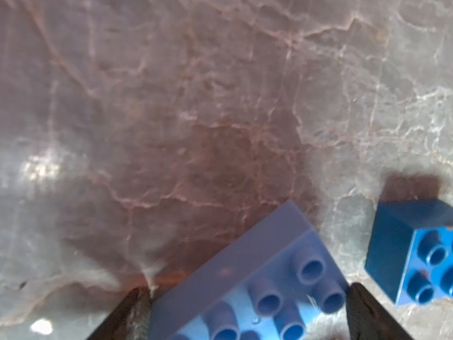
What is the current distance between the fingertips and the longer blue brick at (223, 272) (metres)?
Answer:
The gap is 0.014 metres.
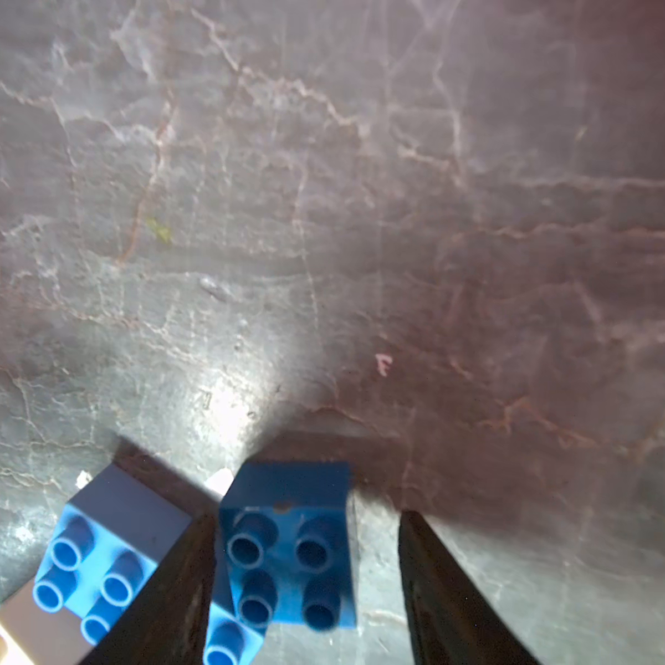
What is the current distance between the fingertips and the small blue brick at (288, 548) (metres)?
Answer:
The gap is 0.006 metres.
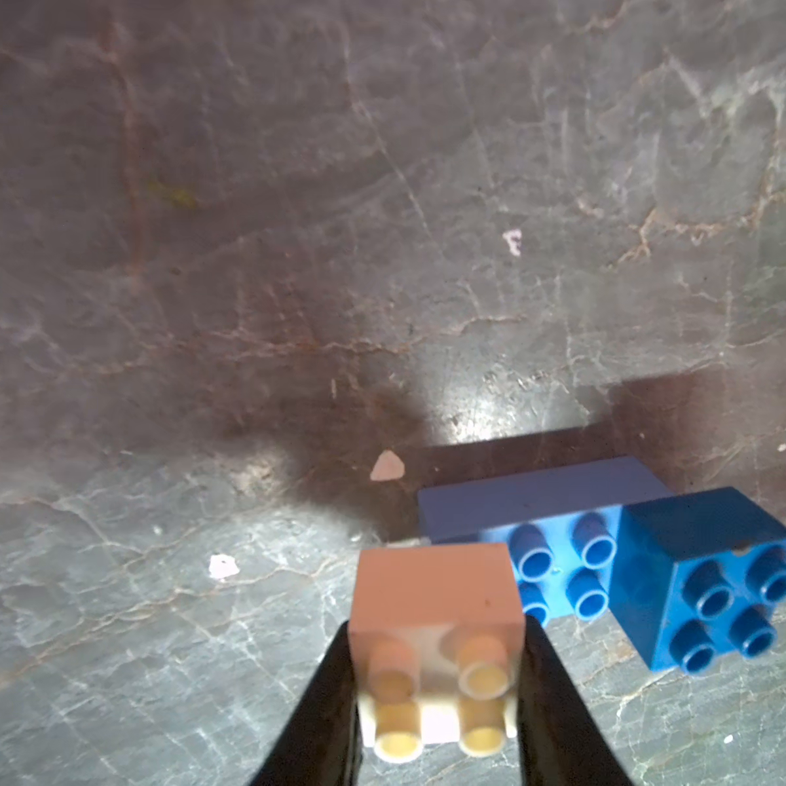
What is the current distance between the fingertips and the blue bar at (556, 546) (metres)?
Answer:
The gap is 0.035 metres.
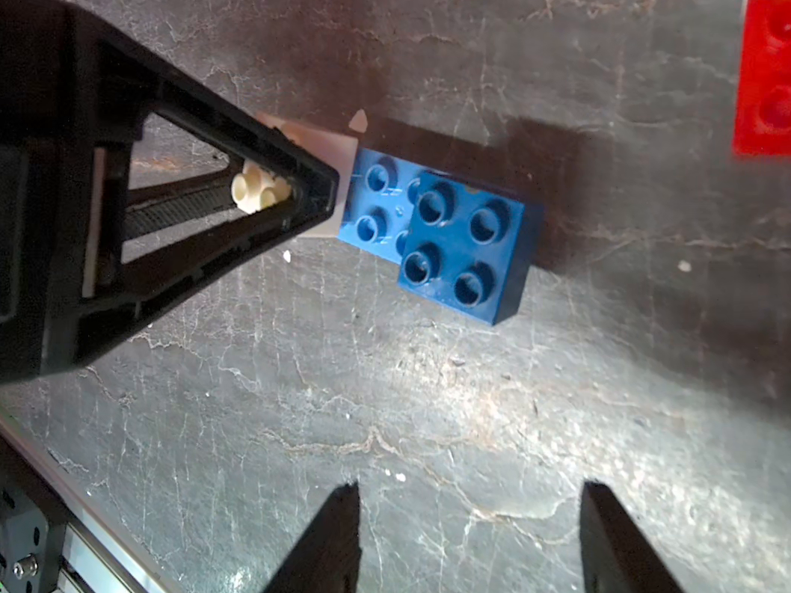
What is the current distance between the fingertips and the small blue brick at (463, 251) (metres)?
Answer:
The gap is 0.061 metres.
